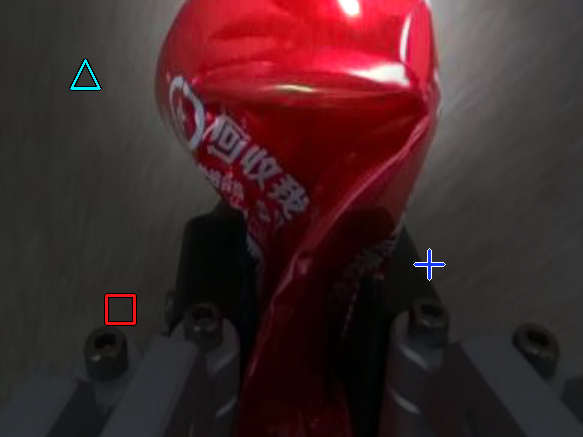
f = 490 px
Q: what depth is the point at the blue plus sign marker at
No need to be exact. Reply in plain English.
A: The z-distance from the camera to the point at the blue plus sign marker is 0.16 m.
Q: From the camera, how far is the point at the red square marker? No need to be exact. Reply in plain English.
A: Judging by eye, the point at the red square marker is 0.15 m from the camera.
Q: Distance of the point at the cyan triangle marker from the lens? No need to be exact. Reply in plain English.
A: The photo places the point at the cyan triangle marker at a depth of 0.16 m.
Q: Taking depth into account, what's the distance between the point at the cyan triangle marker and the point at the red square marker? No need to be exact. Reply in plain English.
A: A string stretched from the point at the cyan triangle marker to the point at the red square marker would measure 0.06 m.
